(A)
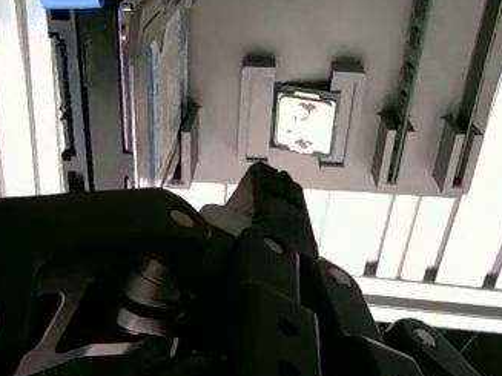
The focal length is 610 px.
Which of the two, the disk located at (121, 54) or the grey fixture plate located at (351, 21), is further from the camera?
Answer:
The farther one is the grey fixture plate.
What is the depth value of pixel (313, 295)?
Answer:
It's about 4.8 inches away.
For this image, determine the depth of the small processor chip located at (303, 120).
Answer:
It's roughly 13.4 inches from the lens.
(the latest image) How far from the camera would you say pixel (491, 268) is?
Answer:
About 15.8 inches.
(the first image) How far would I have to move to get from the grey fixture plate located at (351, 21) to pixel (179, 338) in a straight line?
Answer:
I get 9.8 inches.
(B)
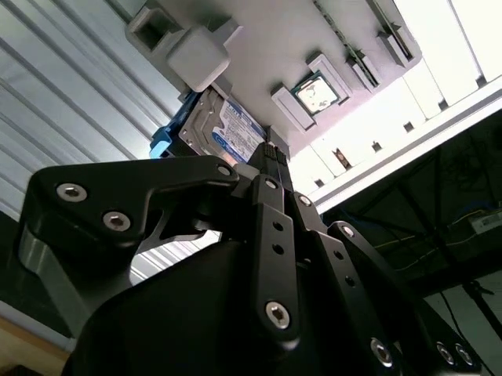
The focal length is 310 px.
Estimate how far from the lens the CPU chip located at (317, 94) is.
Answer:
I'd say 12.5 inches.
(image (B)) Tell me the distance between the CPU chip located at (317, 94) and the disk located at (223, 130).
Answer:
I'd say 4.8 inches.
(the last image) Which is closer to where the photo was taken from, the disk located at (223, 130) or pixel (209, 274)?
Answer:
Going with pixel (209, 274).
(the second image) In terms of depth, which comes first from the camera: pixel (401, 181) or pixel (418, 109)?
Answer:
Closer: pixel (418, 109)
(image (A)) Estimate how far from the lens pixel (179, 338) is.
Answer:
The depth is 4.4 inches.
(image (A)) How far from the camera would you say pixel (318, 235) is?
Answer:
Somewhere near 15.4 inches.
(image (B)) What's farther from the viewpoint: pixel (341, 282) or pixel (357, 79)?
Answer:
Pixel (357, 79) is the farther one.
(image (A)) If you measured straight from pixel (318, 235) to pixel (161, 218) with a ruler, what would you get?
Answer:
Best guess: 11.3 inches.
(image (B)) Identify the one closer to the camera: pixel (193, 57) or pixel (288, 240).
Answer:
Looks like pixel (288, 240).
